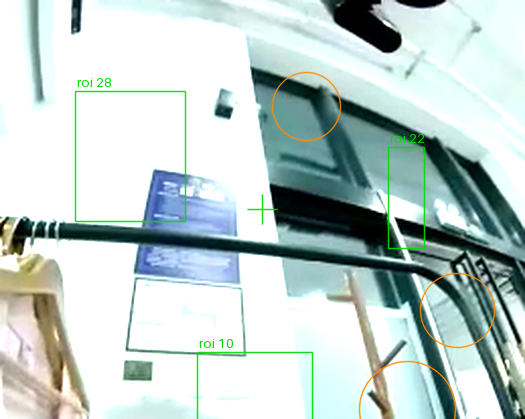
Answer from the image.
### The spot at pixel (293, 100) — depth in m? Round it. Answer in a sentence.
In camera coordinates, the spot at pixel (293, 100) has a depth of 3.4 m.

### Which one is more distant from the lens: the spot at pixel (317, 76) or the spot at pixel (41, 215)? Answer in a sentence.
Comparing how far the spot at pixel (317, 76) and the spot at pixel (41, 215) are from the camera, the farther is the spot at pixel (317, 76).

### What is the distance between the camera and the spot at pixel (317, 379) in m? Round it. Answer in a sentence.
The estimated depth of the spot at pixel (317, 379) from the camera is 1.1 m.

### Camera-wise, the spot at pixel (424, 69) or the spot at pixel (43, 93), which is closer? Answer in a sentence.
In this photo, of the spot at pixel (424, 69) and the spot at pixel (43, 93), the one closer to the camera is the spot at pixel (43, 93).

